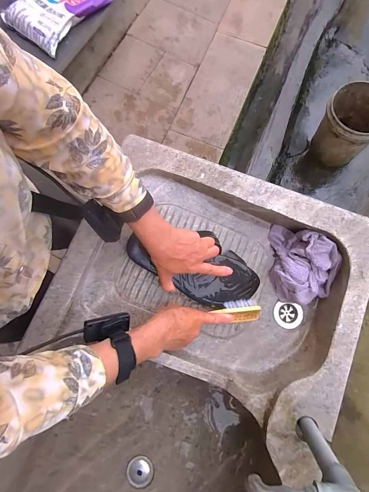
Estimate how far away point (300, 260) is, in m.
0.522
